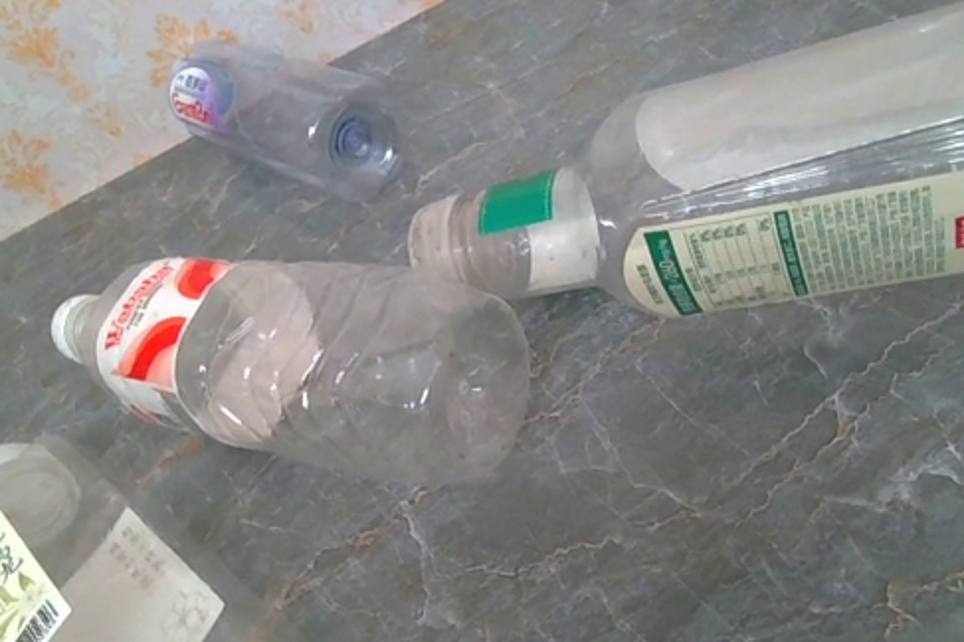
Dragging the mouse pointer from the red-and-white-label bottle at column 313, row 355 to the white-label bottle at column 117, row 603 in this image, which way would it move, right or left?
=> left
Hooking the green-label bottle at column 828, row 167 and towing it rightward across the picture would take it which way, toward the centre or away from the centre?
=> away from the centre
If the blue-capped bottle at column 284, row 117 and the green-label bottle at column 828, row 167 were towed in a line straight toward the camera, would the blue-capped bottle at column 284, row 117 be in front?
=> no
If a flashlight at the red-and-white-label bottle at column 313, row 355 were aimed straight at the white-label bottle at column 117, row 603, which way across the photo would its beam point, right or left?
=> left
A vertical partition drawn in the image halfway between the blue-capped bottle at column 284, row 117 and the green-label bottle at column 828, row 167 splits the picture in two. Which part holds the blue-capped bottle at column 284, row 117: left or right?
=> left
